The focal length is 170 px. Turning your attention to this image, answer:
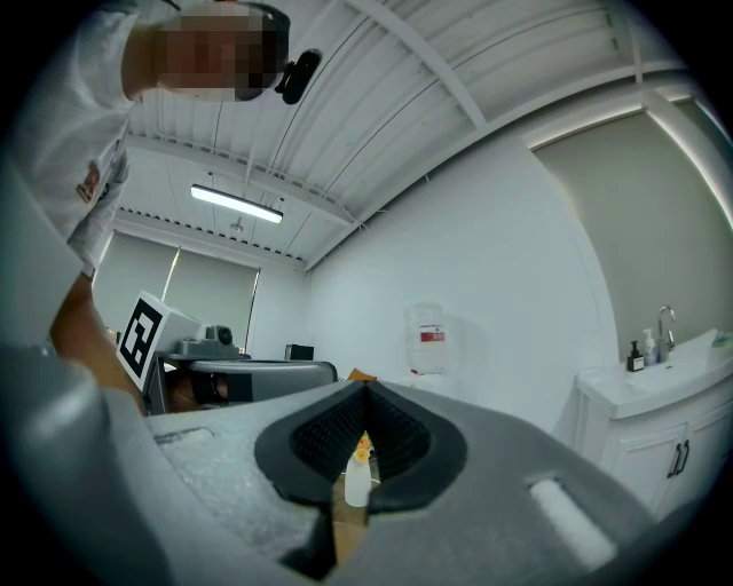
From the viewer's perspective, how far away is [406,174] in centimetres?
170.9

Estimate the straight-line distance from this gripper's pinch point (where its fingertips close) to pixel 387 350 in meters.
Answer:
1.616

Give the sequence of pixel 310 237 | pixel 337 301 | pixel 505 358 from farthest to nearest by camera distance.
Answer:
pixel 310 237, pixel 337 301, pixel 505 358

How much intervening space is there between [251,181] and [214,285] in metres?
2.301

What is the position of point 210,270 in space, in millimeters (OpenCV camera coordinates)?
(-3138, -437, 2713)

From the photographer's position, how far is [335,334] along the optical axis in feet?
8.082

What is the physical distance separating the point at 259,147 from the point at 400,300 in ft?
7.499

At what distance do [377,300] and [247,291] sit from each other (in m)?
2.858

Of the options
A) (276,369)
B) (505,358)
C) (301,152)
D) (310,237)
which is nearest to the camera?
(276,369)

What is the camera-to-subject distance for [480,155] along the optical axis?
1203 millimetres

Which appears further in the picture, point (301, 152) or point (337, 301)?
point (337, 301)

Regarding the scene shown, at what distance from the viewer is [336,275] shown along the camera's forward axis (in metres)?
2.854

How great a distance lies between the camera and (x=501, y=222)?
3.362 ft

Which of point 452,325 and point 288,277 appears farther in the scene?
point 288,277

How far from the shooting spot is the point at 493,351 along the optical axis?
92.4 centimetres

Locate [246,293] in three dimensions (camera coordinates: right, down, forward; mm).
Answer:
(-2488, 19, 3118)

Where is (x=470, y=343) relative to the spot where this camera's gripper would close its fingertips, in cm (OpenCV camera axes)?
(69.9, 29.7, 95.0)

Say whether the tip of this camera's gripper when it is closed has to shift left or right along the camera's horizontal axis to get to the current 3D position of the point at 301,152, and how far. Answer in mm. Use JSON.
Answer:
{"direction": "left", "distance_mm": 735}

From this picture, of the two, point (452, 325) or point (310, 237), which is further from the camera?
point (310, 237)

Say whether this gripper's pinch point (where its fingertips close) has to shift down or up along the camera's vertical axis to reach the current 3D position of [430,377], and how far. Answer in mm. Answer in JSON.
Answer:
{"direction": "down", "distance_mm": 481}

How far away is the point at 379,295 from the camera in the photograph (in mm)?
1899

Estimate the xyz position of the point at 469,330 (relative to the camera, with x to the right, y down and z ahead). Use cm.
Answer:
(69.3, 26.0, 108.5)

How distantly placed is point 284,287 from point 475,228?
3.612m

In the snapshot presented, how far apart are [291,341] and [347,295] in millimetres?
1862

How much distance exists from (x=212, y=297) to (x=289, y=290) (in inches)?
62.09

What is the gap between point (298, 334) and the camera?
347.7cm

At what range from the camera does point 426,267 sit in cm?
149.6
